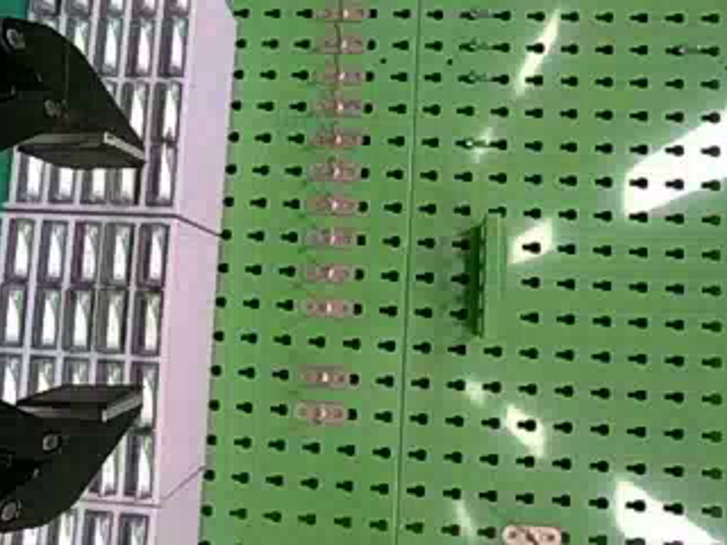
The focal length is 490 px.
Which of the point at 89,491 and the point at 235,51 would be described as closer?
the point at 89,491

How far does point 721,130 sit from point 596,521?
574mm

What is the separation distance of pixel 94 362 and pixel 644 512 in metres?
0.73

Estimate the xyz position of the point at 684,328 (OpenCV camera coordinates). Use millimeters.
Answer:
(442, 77, 678)

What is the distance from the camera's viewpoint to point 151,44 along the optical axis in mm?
590

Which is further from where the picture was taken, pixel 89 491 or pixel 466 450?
pixel 466 450

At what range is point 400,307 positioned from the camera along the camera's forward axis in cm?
69.9

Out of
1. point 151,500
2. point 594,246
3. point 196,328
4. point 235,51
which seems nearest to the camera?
point 151,500

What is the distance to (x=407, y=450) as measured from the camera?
68.1 centimetres

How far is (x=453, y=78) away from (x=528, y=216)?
0.762ft

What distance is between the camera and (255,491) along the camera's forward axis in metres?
0.69

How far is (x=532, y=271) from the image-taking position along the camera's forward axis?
695 millimetres

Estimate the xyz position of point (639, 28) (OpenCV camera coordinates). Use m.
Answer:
(0.402, -0.356, 0.719)

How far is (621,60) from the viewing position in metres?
0.72

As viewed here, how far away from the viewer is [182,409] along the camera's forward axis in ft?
2.01

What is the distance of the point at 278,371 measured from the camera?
707mm

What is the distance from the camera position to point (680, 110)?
706 mm

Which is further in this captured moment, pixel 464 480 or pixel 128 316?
pixel 464 480

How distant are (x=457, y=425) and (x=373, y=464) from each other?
5.15 inches

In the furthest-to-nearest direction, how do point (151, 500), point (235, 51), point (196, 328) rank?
point (235, 51), point (196, 328), point (151, 500)

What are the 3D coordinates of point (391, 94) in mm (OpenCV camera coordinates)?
(42, -264, 729)

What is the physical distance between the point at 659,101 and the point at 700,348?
0.35m

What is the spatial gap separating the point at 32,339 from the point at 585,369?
70.4 centimetres
